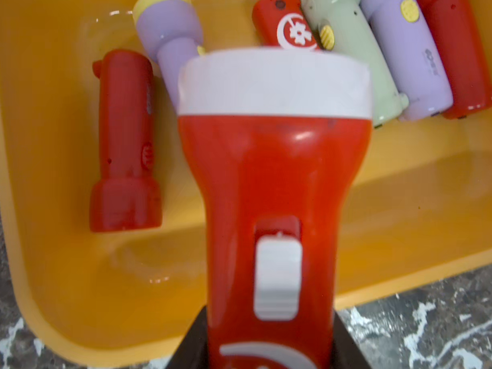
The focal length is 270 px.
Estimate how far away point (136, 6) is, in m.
0.187
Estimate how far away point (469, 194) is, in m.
0.220
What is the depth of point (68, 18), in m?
0.204
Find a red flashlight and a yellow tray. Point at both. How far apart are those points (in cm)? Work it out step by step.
Red flashlight: pixel (125, 206), depth: about 17.5 cm
Yellow tray: pixel (467, 191), depth: about 22.2 cm
Gap in the image plane: about 25.6 cm
Depth gap = 22.2 - 17.5 = 4.7 cm
Straight-line distance = sqrt(gap in the image plane^2 + depth gap^2) = sqrt(25.6^2 + 4.7^2) = 26.0 cm
